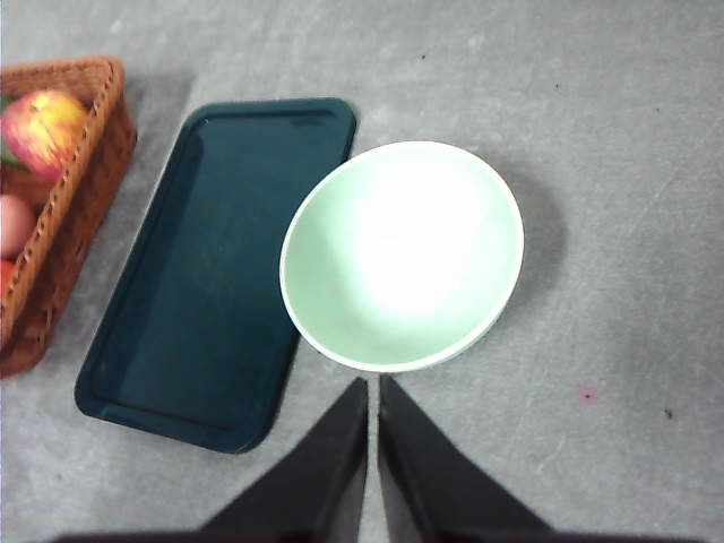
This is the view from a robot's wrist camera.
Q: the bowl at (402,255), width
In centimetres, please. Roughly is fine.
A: 14 cm
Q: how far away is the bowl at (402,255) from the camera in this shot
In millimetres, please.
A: 341 mm
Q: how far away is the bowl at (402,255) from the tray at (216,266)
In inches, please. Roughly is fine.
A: 6 in
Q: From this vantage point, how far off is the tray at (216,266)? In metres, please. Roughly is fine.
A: 0.38 m
